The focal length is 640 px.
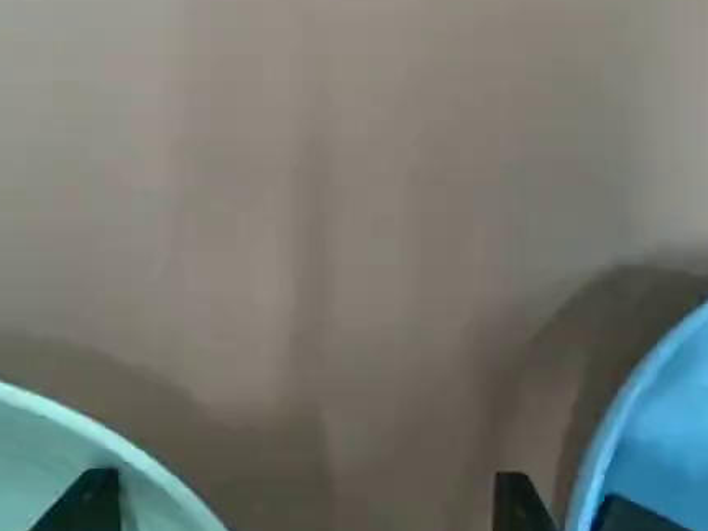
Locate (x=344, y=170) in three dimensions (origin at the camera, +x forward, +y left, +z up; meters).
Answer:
(0.175, 0.003, 0.026)

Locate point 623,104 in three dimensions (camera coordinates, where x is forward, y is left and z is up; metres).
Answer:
(0.205, -0.086, 0.052)

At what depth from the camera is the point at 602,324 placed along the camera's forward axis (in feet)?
0.651

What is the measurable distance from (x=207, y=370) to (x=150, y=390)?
1.5 cm

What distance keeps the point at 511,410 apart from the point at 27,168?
145 mm

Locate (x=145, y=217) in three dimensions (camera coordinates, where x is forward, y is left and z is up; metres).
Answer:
(0.158, 0.052, 0.012)

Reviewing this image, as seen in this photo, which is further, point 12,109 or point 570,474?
point 570,474

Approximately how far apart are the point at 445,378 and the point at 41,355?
10.6 centimetres

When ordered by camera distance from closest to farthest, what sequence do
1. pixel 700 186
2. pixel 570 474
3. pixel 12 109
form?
pixel 12 109 → pixel 570 474 → pixel 700 186

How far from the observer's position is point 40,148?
151mm

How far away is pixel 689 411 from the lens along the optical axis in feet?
0.652

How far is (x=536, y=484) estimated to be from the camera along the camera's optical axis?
188 millimetres

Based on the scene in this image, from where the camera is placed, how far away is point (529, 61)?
19.5 cm

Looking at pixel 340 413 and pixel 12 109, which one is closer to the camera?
pixel 12 109

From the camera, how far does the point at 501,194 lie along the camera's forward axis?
190mm

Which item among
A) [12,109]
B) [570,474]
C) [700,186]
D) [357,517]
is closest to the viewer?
[12,109]

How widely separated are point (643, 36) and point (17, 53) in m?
0.186

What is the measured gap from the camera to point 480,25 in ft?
0.624

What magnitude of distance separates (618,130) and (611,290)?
5.1cm

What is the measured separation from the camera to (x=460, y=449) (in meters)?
0.181

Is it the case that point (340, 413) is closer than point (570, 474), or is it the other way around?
point (340, 413)

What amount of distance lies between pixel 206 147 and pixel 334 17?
0.169ft

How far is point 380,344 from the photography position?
0.175 metres
